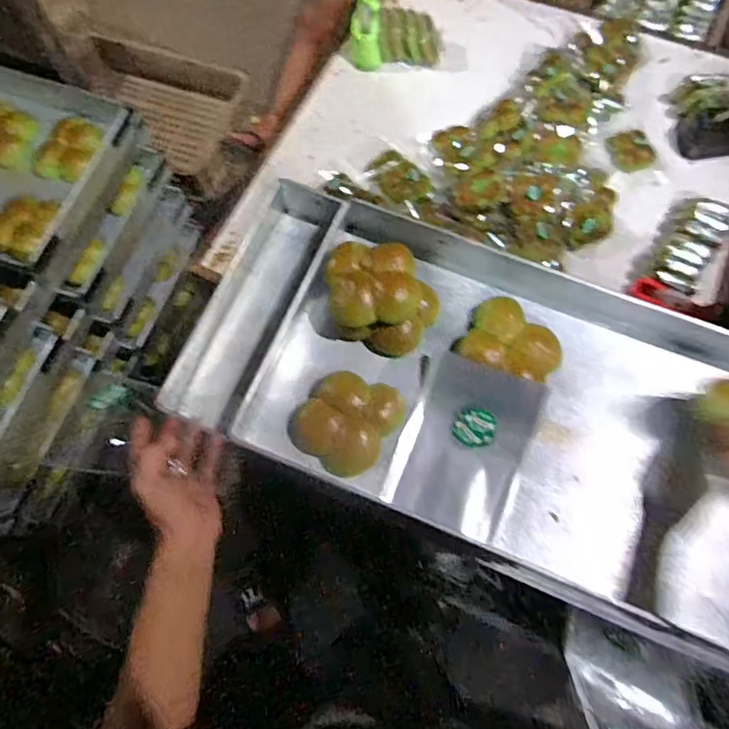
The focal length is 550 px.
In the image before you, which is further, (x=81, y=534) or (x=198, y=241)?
(x=198, y=241)

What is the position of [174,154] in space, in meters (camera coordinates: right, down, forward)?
(-0.661, -0.731, 1.908)

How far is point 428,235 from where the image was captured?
0.736 m

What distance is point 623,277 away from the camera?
4.420 feet

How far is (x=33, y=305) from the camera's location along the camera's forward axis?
0.961 m

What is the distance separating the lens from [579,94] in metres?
1.420

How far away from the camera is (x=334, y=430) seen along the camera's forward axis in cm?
65.6

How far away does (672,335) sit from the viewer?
0.685 metres

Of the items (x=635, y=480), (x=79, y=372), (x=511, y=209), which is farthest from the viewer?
(x=511, y=209)

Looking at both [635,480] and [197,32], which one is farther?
[197,32]

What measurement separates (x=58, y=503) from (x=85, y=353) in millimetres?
321

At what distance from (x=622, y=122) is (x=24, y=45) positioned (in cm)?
151.2

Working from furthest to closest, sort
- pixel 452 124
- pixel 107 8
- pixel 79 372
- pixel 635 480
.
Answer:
pixel 107 8 → pixel 452 124 → pixel 79 372 → pixel 635 480

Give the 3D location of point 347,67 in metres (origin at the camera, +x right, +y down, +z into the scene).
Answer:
(-0.050, -0.873, 1.609)

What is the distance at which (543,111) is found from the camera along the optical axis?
1415mm

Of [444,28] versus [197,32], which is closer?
[444,28]

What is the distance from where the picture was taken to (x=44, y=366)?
1.023 meters

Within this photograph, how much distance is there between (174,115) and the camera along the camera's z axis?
6.375 ft

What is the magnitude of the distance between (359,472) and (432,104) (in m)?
1.243

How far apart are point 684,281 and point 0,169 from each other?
143.3 cm

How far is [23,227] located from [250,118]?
1.070 meters

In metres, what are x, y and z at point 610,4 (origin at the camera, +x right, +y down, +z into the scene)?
(0.796, -1.162, 1.768)

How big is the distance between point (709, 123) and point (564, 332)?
114.3 cm
